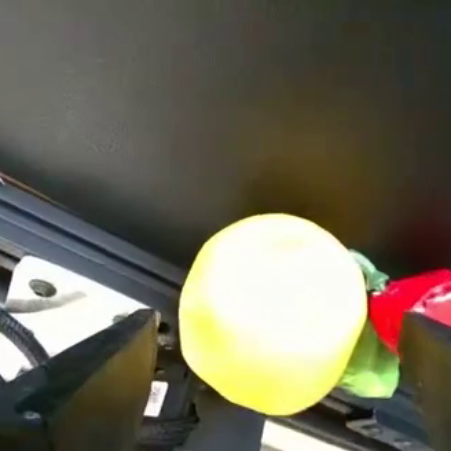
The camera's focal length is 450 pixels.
what's the in-plane offset to the red pepper from the tool tip's line
Give it in cm. Right 4.5 cm; up 0.1 cm.
move needed by the fingertips to reach the yellow lemon, gripper frame
Give it in cm. Left 0.3 cm; up 0.7 cm; forward 0.3 cm.
How far ahead along the tool axis is the red pepper from the TCP (cm)? Approximately 1.8 cm.
